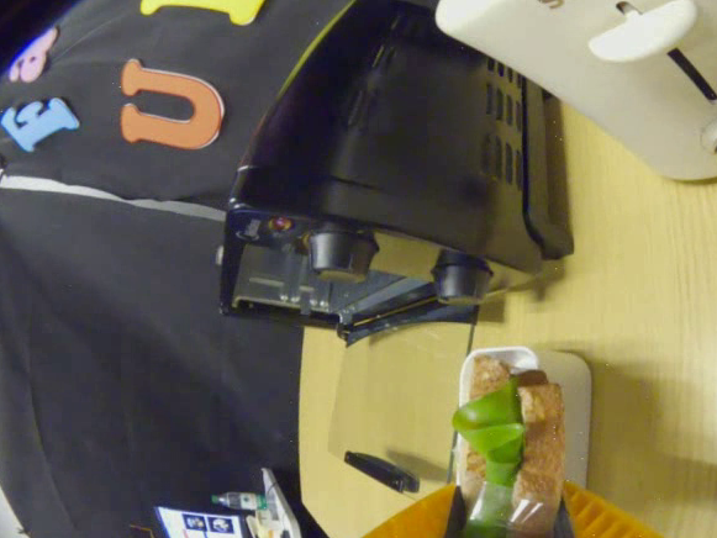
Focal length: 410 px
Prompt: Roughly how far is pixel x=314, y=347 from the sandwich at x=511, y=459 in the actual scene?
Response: 0.717 m.

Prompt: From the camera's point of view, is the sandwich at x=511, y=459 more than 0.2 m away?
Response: No.

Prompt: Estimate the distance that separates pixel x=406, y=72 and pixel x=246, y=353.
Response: 1.280 m.

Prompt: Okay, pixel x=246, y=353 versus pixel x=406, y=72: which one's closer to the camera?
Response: Pixel x=406, y=72.

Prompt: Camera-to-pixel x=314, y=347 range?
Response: 0.796 m.

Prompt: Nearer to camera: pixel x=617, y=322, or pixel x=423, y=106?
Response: Pixel x=617, y=322.

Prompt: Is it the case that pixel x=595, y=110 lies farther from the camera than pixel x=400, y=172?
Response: No.

